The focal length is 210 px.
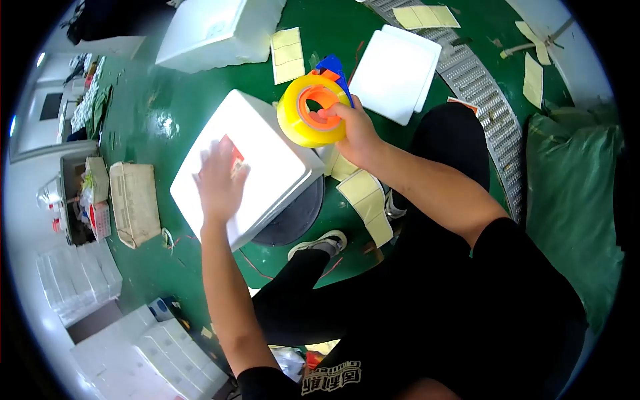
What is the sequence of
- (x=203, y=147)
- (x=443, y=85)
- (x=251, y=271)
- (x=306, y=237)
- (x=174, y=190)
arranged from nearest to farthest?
(x=203, y=147)
(x=174, y=190)
(x=443, y=85)
(x=306, y=237)
(x=251, y=271)

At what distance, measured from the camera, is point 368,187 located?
0.77 m

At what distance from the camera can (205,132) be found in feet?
1.33

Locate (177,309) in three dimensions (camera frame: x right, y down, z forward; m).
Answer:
(-1.482, 1.160, 1.557)

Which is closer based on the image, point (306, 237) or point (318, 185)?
point (318, 185)

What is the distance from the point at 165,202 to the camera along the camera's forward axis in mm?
1160

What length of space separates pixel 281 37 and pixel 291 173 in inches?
32.57

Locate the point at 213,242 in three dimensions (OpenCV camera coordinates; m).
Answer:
(-0.189, 0.077, 0.334)

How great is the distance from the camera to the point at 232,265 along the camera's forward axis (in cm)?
34.8

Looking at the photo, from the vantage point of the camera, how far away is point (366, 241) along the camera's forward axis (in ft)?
2.68

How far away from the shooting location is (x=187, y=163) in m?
0.43

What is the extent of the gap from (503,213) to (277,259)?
0.94 metres

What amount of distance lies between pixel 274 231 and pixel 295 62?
0.72 m

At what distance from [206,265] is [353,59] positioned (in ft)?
2.84

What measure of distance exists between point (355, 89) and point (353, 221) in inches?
20.45

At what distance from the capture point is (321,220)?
86.4 centimetres

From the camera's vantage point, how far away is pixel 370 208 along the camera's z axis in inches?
30.31

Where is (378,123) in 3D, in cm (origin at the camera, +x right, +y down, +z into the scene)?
(22.6, -28.7, 70.6)

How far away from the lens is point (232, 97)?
0.37 meters

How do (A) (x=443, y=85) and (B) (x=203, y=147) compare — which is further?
(A) (x=443, y=85)

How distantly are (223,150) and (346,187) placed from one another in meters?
0.52

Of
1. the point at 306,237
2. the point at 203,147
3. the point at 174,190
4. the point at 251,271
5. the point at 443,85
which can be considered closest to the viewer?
the point at 203,147
